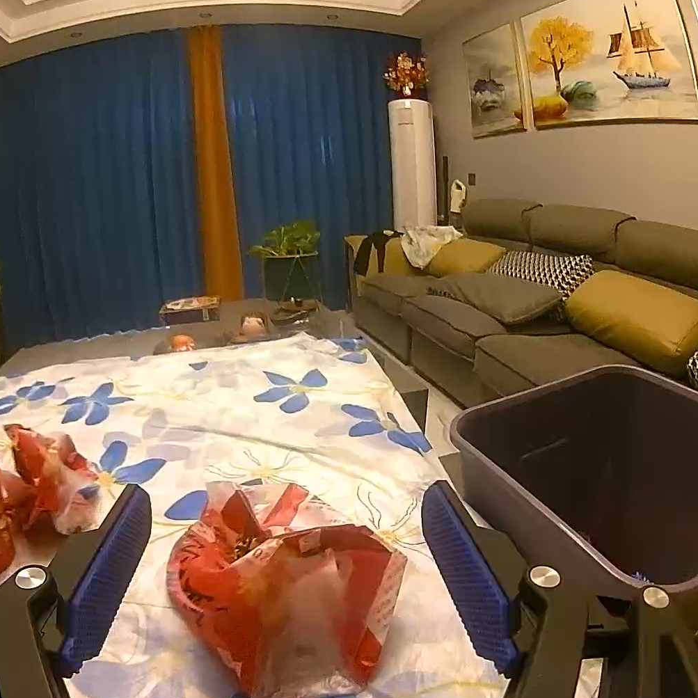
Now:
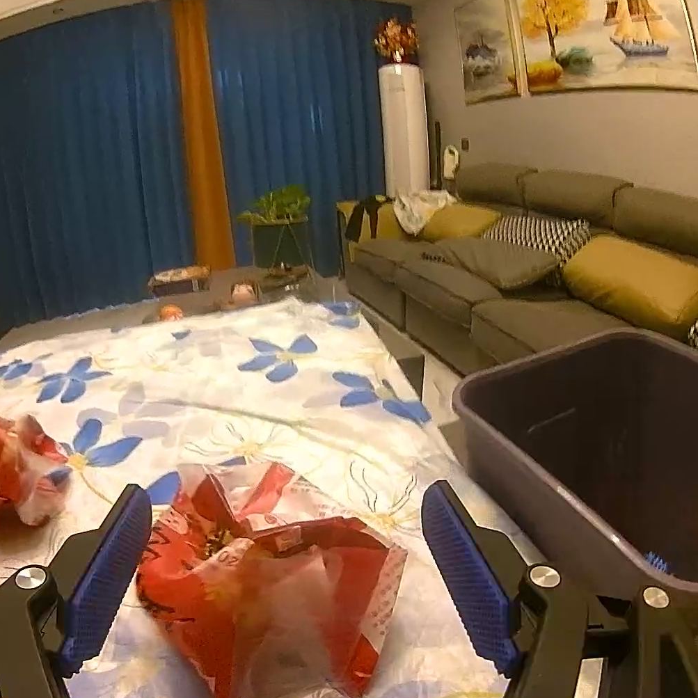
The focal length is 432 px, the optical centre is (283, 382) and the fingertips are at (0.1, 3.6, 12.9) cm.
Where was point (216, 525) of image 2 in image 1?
[243, 534]
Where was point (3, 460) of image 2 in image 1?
[43, 474]
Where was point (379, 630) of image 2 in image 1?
[382, 624]
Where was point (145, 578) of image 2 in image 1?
[189, 572]
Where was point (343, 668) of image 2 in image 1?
[350, 658]
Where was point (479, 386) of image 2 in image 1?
[478, 418]
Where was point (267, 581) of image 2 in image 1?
[288, 580]
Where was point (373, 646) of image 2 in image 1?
[377, 638]
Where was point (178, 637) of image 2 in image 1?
[208, 630]
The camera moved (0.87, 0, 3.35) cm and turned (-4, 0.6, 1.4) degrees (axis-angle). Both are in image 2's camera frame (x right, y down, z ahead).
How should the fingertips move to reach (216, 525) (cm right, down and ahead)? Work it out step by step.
Match in image 1: (243, 534)
Lens distortion: small
Without the rotation = (243, 534) rotated by (4, -0.6, -1.4) degrees = (243, 502)
Parallax in x = 243 - 216 = 27 px
Pixels from centre = 243 - 283 = -40 px
Depth = (focal length * move right - pixels from centre * move ahead) / parallax = (432 * 0.87 - (-40) * 3.35) / 27 = (375.84 - (-134)) / 27 = 509.84 / 27 = 18.9 cm
Right of the camera ~ -3.0 cm
Down from the camera ~ 6.6 cm
Offset = (right, down, depth) - fingertips = (-3.0, 6.6, 18.9) - (0.1, 3.6, 12.9) = (-3.1, 3.0, 6.0) cm
Between the fingers? no
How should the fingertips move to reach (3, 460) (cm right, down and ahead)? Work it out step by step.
Match in image 1: (43, 474)
Lens distortion: too large to triangulate
Depth by eye ~ 21.5 cm
Right of the camera ~ -16.7 cm
Down from the camera ~ 4.6 cm
Offset = (right, down, depth) - fingertips = (-16.7, 4.6, 21.5) - (0.1, 3.6, 12.9) = (-16.8, 1.0, 8.6) cm
Between the fingers? no
